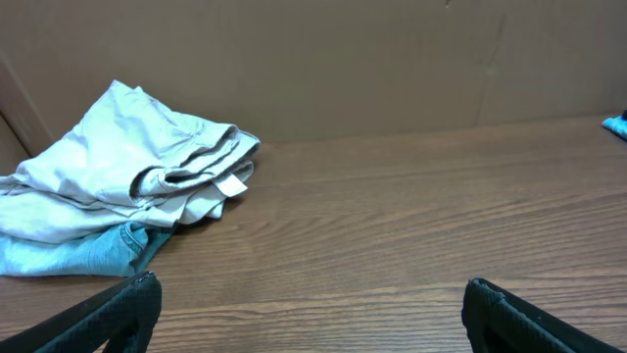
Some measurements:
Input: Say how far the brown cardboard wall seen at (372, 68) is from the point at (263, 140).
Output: 24.2 cm
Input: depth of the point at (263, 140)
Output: 61.7 cm
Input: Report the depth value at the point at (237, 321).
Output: 28.3 cm
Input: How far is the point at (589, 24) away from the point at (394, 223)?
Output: 51.6 cm
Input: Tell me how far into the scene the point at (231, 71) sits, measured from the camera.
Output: 53.9 cm
